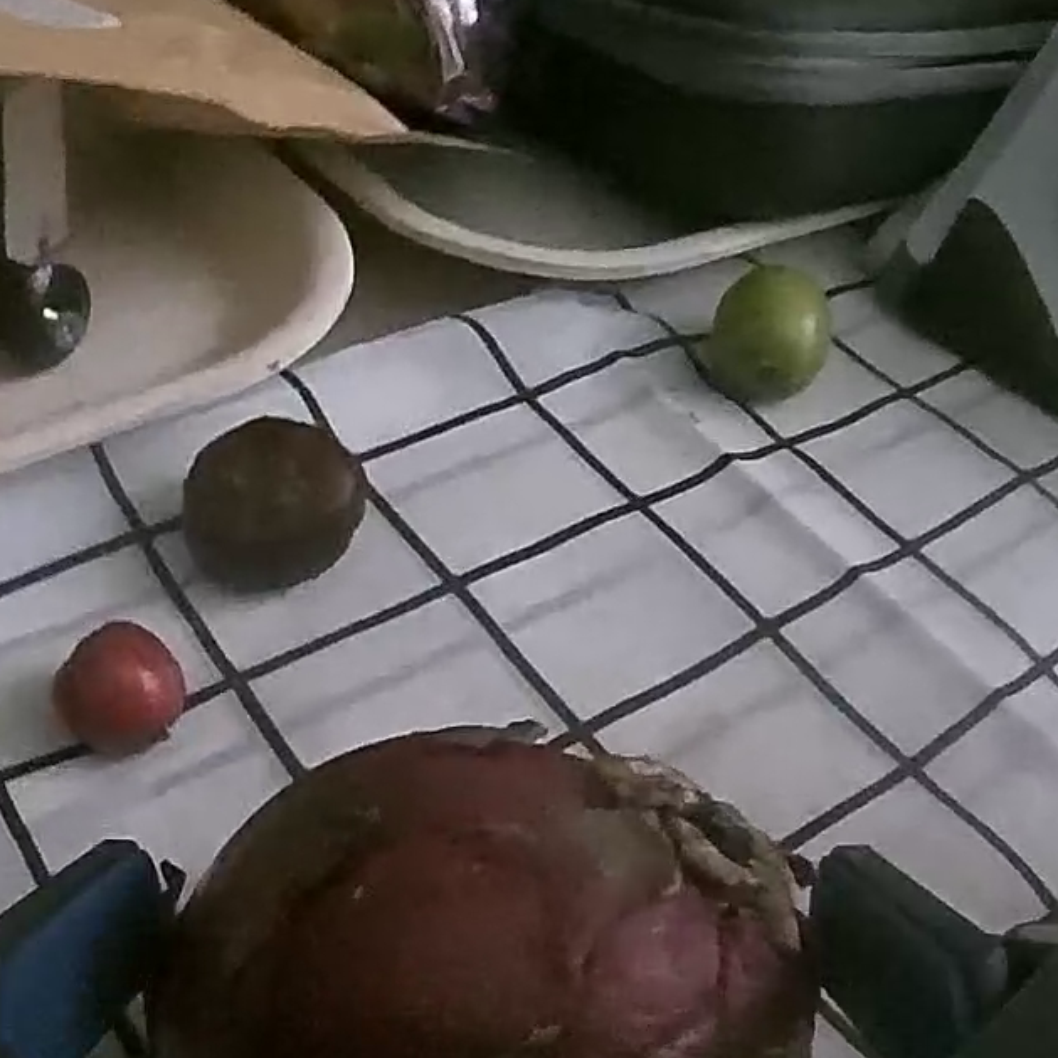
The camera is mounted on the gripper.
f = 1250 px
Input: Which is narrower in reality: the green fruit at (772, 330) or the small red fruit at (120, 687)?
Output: The small red fruit.
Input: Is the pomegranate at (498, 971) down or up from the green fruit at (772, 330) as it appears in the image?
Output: Down.
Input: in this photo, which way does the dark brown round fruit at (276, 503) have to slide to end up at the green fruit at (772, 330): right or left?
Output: Right.
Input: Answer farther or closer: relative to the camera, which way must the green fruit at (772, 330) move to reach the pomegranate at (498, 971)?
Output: Closer.
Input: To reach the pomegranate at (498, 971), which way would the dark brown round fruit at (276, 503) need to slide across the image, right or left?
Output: Right.
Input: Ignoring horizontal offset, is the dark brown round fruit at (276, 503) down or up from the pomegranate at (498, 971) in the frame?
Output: Up.
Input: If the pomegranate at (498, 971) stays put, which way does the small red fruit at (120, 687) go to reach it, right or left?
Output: Right.
